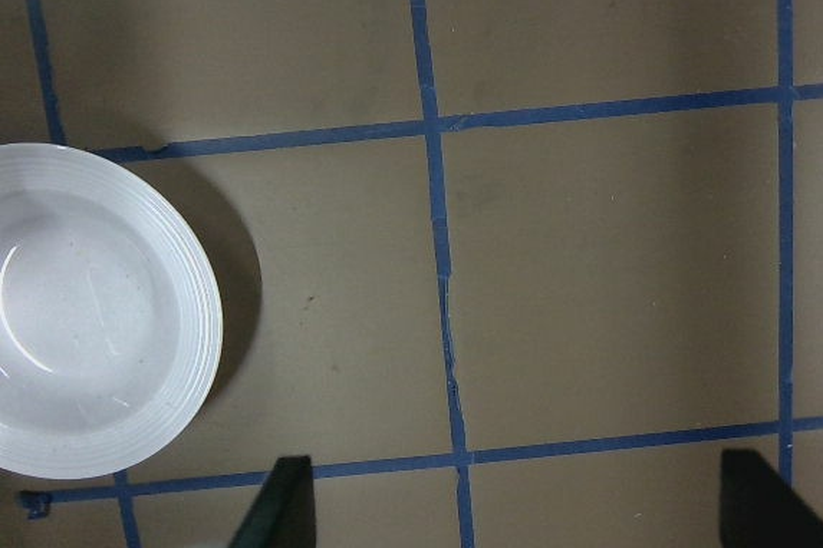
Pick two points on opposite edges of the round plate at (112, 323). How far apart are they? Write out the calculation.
Physical size ≈ 20.8 cm
Opposite edges: (111, 162), (111, 472)
Size in the image = 472 - 162 = 310 px
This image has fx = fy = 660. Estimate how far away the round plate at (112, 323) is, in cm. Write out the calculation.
Distance = focal length × physical size / size in the image = 660 × 20.8 / 310 = 44.3 cm
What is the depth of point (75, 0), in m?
0.42
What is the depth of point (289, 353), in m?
0.47
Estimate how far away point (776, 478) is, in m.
0.13
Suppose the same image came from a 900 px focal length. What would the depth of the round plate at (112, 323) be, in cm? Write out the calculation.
Distance = focal length × physical size / size in the image = 900 × 20.8 / 310 = 60.4 cm
